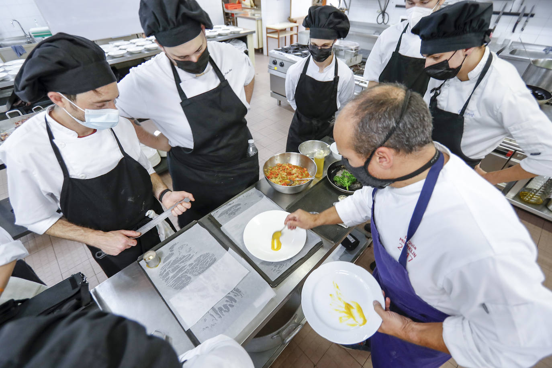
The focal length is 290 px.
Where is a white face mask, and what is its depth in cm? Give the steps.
Position in the image: (96, 117)
Edge pixels: (61, 107), (118, 122)
Apparent span = sqrt((118 - 61)**2 + (122 - 107)**2) = 59 px
Actual span ~ 18.5 cm
Distance from the camera = focal length * actual span / apparent span = 290 * 18.5 / 59 = 90.9 cm
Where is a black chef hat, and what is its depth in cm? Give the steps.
Position in the image: (62, 68)
Edge pixels: (14, 81), (104, 58)
Apparent span = sqrt((104 - 14)**2 + (81 - 58)**2) = 93 px
Actual span ~ 26.3 cm
Distance from the camera = focal length * actual span / apparent span = 290 * 26.3 / 93 = 82.0 cm
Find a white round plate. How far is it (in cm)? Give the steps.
Position in the image: (349, 293)
Edge pixels: (322, 265), (361, 340)
Apparent span = sqrt((361 - 322)**2 + (340 - 265)**2) = 85 px
Actual span ~ 26.5 cm
Distance from the camera = focal length * actual span / apparent span = 290 * 26.5 / 85 = 90.4 cm
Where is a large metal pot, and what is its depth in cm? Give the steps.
Position in the image: (279, 327)
Edge pixels: (254, 352), (300, 295)
Apparent span = sqrt((300 - 254)**2 + (352 - 295)**2) = 73 px
Actual span ~ 30.7 cm
Distance from the camera = focal length * actual span / apparent span = 290 * 30.7 / 73 = 122.0 cm
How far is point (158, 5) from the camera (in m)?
0.94
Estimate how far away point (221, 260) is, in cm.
91.3
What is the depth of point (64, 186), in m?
0.92
